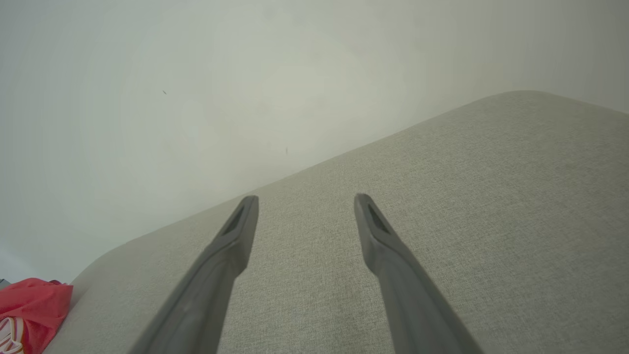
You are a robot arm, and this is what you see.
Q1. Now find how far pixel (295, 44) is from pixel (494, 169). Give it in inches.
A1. 17.9 in.

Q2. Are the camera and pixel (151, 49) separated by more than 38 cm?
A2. Yes.

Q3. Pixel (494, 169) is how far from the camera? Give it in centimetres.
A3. 26.5 cm.

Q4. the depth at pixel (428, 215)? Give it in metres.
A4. 0.250 m.

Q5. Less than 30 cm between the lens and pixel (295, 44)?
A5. No.

